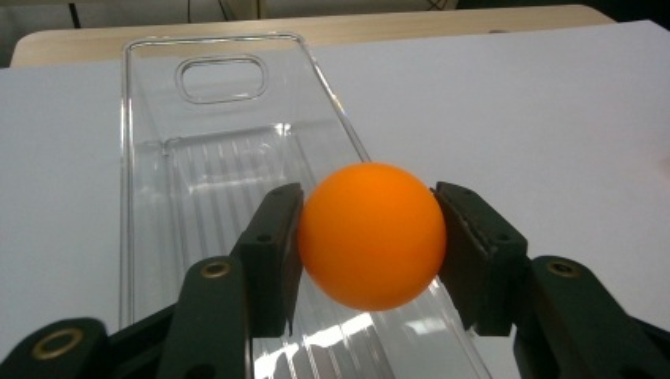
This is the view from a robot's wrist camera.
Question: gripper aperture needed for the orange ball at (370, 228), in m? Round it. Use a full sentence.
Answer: The estimated width of the orange ball at (370, 228) is 0.03m.

